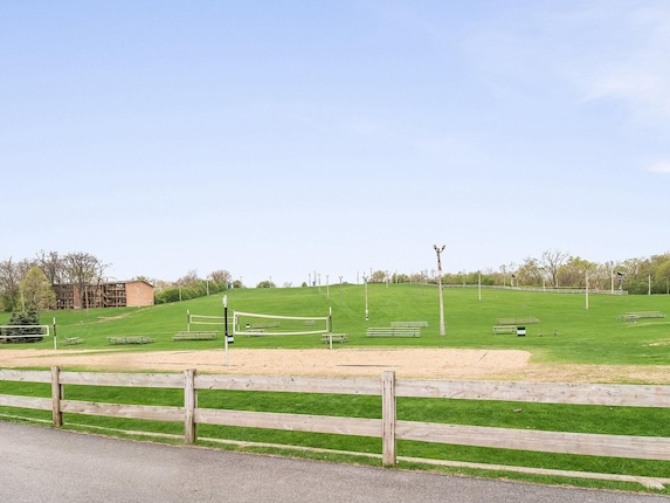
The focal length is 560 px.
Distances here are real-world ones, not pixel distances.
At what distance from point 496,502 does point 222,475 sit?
3.43 metres

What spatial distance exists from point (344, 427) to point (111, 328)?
62.8 m

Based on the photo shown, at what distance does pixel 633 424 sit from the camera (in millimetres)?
11075

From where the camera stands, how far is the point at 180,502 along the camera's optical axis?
6261 millimetres

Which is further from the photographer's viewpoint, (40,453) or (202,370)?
(202,370)

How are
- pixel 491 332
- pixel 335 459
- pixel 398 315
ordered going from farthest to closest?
pixel 398 315
pixel 491 332
pixel 335 459

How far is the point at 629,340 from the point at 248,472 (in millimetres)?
25537

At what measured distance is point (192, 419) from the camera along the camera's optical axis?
348 inches

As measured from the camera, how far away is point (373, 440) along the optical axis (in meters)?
11.1

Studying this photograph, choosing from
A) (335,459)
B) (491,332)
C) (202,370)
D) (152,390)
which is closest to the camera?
(335,459)

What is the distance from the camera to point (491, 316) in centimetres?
6395

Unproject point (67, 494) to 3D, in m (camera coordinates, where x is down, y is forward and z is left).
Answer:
(2.90, 6.67, 3.19)

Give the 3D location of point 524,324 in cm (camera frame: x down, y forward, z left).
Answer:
(658, 4981, -1699)

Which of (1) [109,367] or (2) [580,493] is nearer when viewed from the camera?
(2) [580,493]

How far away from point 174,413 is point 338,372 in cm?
998

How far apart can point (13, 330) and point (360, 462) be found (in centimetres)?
5278

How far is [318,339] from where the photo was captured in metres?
38.7

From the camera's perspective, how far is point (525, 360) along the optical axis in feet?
69.0

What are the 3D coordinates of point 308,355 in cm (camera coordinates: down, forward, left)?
(497, 2670, 129)

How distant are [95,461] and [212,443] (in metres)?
1.71

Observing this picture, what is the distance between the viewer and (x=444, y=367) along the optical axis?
1960 centimetres

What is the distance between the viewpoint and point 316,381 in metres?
7.97

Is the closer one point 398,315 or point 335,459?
point 335,459
